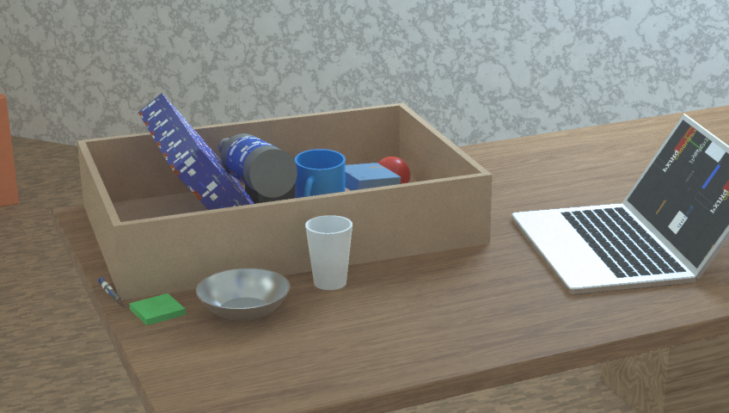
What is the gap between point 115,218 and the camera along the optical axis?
189.7cm

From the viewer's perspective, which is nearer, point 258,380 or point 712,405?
point 258,380

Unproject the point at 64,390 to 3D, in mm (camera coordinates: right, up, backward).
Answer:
(-805, -493, -3460)

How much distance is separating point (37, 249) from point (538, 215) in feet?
8.42

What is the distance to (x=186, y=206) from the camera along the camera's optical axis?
2248mm

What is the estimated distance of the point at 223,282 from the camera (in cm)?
191.2

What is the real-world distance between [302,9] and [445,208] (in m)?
2.70

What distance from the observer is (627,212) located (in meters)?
2.17

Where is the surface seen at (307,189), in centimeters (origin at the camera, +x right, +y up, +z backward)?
(-9.0, 2.6, -202.8)

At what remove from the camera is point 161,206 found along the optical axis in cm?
224.9

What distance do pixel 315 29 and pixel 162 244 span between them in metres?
2.81

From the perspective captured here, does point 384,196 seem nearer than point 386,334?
No

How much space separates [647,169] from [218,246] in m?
0.76

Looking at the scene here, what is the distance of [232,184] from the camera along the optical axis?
2.01 m

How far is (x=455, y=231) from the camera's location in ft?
6.77

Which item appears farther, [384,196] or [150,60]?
[150,60]

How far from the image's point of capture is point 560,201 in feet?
7.41
